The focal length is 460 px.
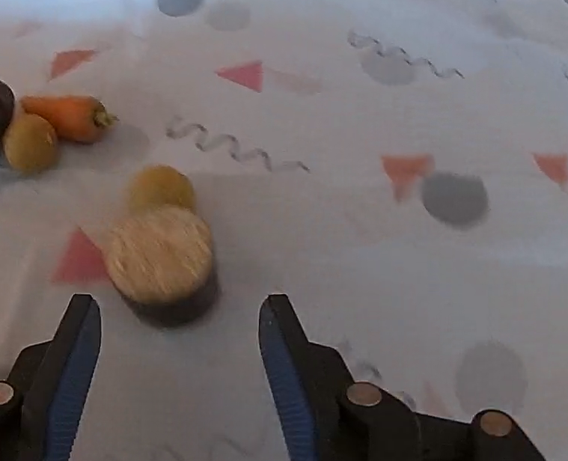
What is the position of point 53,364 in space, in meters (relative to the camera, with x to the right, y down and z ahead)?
(-0.044, 0.028, 0.080)

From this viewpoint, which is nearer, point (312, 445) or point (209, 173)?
point (312, 445)

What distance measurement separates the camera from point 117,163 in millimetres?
188

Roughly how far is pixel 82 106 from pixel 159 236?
0.280 ft

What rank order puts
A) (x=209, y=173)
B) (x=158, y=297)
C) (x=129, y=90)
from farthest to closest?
(x=129, y=90), (x=209, y=173), (x=158, y=297)

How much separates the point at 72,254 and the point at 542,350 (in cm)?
18.3

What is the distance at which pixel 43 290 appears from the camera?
152 millimetres

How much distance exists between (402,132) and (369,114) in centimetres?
1.9

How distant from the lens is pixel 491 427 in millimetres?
75

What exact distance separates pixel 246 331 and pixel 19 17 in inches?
10.06

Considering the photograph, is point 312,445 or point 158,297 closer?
point 312,445

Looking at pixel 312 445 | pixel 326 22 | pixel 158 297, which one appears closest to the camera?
pixel 312 445

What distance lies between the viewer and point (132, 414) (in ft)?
0.434

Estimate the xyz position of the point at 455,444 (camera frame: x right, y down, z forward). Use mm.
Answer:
(34, 40, 77)

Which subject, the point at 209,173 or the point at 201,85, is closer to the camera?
the point at 209,173

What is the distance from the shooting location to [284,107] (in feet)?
0.694

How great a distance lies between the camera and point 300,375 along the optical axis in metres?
0.088

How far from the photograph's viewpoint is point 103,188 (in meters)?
0.180

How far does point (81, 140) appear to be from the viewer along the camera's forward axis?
0.614 feet

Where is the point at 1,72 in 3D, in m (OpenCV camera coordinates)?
(-0.161, -0.091, 0.219)

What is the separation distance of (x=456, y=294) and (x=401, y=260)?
0.081 ft

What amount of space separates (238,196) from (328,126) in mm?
56

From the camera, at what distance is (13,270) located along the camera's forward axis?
0.154 m
